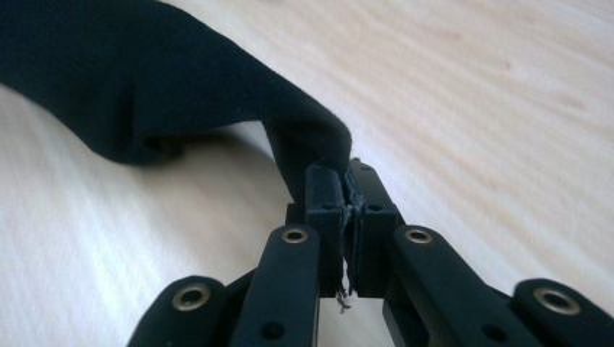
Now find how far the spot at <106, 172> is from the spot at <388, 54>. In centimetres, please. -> ~19.5 cm
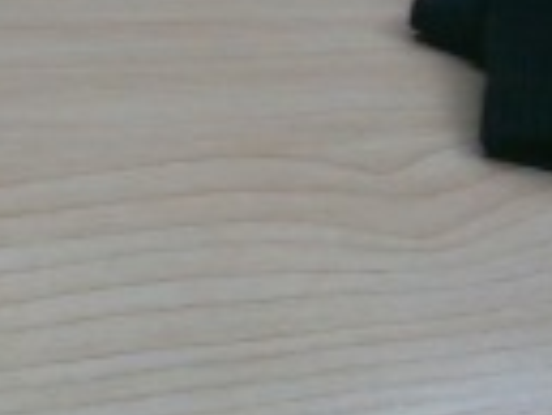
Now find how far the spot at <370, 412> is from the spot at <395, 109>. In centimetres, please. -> ~11.4 cm
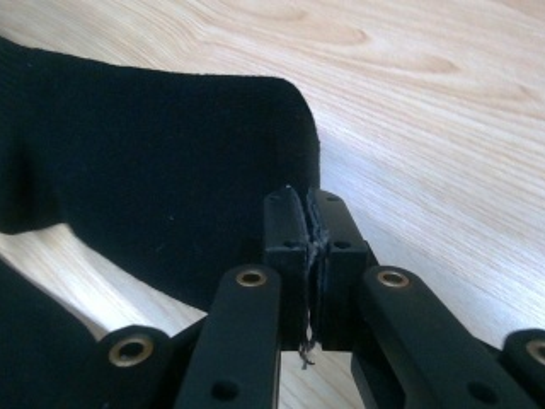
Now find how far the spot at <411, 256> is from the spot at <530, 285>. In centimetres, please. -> ~4.2 cm
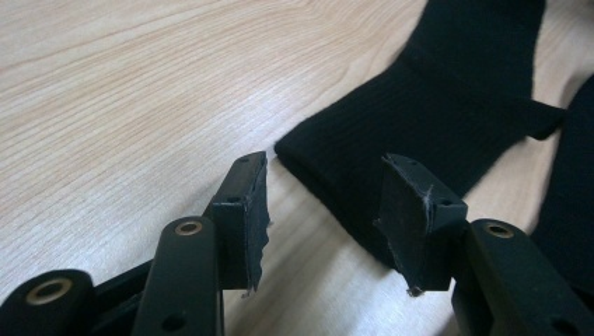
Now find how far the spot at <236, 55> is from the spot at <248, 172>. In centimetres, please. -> ~9.2 cm
